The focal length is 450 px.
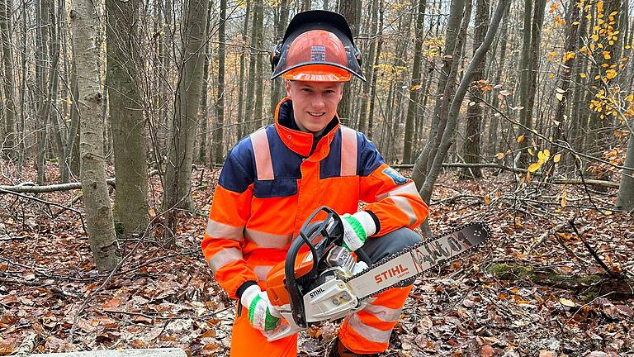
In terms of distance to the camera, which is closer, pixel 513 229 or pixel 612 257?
pixel 612 257

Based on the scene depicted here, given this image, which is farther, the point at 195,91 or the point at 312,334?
the point at 195,91

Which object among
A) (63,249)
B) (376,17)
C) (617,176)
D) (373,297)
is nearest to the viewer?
(373,297)

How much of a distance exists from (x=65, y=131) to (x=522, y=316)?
12.3m

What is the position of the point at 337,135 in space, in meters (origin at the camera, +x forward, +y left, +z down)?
(2.38, -0.11, -0.23)

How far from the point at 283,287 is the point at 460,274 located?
2.62m

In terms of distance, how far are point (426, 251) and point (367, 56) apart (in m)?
12.9

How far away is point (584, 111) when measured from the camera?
10266mm

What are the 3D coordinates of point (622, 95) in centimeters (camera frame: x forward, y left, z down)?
(843, -577, -156)

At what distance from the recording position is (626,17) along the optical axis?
33.4 ft

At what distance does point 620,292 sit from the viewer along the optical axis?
10.5ft

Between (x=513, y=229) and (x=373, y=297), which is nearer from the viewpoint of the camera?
(x=373, y=297)

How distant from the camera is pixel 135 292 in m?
3.81

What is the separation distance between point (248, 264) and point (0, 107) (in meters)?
10.8

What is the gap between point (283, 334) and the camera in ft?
6.70

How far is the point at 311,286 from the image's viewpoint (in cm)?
184

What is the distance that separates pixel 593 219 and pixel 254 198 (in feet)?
16.4

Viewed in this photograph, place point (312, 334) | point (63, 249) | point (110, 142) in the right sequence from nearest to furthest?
point (312, 334) → point (63, 249) → point (110, 142)

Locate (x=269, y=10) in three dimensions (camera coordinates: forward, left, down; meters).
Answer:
(18.12, 1.92, -6.81)

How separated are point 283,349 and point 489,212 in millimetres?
3916

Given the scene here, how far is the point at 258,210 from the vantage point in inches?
89.0

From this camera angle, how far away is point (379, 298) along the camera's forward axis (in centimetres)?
213

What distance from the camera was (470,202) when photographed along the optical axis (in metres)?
6.68
